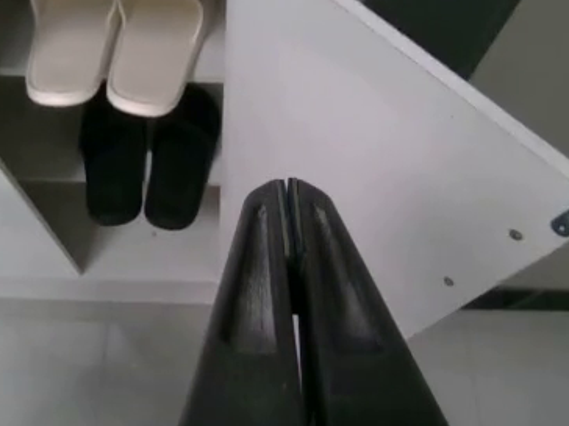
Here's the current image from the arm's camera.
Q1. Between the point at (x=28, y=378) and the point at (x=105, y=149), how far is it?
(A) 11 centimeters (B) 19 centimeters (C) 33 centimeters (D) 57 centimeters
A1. D

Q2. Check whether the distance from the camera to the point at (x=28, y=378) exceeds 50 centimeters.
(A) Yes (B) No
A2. A

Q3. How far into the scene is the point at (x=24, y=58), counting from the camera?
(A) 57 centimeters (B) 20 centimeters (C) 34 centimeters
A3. A

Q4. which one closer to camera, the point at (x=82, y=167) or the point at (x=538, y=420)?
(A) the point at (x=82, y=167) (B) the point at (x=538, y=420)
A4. A

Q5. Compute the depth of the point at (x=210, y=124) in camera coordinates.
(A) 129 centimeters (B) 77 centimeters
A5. B

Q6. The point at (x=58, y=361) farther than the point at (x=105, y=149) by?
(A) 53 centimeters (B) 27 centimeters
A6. B

